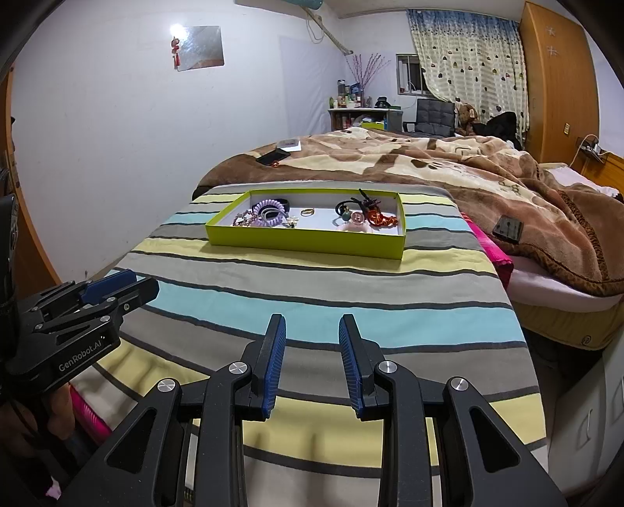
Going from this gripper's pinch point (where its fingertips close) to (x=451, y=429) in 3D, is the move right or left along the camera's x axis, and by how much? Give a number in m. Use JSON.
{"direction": "right", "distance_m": 0.042}

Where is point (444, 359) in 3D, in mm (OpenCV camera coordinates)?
(109, 79, 161)

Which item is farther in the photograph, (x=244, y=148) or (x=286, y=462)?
(x=244, y=148)

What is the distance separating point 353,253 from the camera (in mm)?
287

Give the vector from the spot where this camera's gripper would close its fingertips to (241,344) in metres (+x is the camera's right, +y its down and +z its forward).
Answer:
(-0.061, 0.036, 0.066)

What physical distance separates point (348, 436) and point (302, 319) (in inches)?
4.56

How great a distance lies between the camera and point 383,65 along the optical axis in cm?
199.7

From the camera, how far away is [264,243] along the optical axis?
31.4 cm

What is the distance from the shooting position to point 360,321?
209 mm

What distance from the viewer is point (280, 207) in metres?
0.38

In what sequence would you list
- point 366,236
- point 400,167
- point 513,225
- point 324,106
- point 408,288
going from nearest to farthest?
point 408,288
point 366,236
point 513,225
point 400,167
point 324,106

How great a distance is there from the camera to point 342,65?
7.179 ft

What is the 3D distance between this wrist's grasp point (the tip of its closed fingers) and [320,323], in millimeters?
85

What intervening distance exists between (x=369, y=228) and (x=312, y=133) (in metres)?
2.35

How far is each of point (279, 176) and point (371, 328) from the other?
0.71m

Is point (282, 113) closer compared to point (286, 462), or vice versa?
point (286, 462)

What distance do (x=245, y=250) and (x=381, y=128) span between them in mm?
2369

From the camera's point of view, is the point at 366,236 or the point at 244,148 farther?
the point at 244,148

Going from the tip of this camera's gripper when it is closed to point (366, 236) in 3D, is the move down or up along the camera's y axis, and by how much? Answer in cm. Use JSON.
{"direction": "up", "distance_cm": 6.6}

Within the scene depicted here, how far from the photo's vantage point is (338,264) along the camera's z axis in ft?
0.91

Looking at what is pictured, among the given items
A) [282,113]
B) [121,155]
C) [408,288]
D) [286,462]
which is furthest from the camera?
[282,113]

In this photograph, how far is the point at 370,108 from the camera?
211.8 cm

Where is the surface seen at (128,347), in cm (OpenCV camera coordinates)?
(-19.1, 9.0, 18.7)

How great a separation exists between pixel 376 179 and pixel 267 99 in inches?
63.09

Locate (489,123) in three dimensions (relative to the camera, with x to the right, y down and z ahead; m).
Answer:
(1.738, -1.346, 1.541)

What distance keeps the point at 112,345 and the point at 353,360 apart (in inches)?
5.09

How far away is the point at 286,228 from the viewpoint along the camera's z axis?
29.0cm
